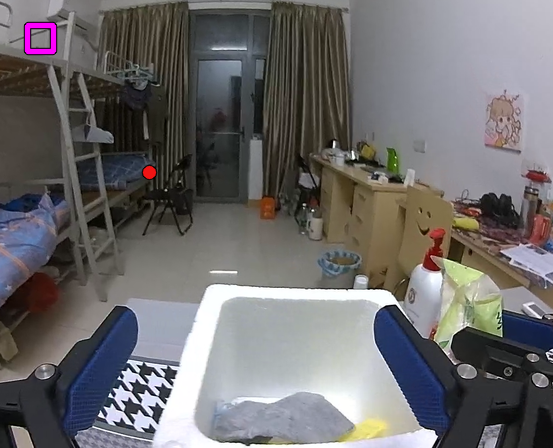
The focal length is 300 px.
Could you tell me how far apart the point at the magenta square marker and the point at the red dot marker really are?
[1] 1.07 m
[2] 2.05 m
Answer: 2
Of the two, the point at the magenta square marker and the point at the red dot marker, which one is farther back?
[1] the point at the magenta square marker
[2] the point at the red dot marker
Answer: 2
